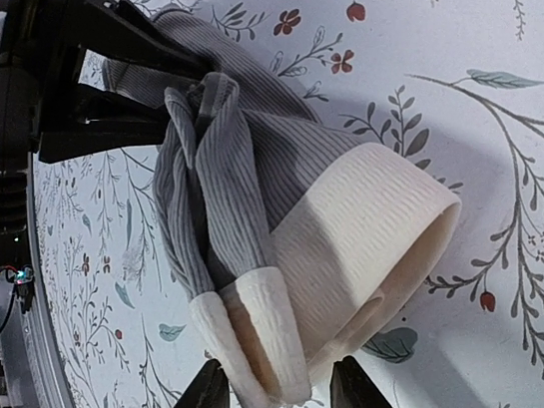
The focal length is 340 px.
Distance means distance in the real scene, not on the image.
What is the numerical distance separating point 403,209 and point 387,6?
0.311 ft

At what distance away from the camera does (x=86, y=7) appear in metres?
0.108

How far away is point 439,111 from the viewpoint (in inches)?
4.15

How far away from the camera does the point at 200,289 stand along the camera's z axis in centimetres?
9.9

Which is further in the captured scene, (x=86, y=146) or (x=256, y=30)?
(x=256, y=30)

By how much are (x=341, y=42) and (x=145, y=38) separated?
8.6 cm

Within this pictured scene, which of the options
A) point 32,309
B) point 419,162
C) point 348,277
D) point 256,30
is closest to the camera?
point 348,277

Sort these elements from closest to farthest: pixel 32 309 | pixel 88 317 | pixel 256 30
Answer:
pixel 256 30, pixel 88 317, pixel 32 309

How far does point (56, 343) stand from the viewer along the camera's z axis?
12.26 inches

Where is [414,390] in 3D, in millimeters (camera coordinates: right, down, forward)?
(48, 64, 97)

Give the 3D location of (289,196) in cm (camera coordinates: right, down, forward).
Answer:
(0.5, -0.2, 10.3)

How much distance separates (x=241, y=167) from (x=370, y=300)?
0.193ft

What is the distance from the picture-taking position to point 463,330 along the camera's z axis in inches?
3.58

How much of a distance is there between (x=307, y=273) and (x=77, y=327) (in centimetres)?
27.6

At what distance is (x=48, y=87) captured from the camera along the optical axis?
12.5 cm

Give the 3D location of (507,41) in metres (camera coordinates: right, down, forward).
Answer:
(0.083, -0.057, 0.090)

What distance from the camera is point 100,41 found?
119 millimetres

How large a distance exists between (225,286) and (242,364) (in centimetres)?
2.4

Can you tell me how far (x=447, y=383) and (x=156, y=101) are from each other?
201 millimetres

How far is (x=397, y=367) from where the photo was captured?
0.102 meters

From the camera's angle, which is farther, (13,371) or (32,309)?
(13,371)

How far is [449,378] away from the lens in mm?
90

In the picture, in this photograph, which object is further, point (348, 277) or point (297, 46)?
point (297, 46)
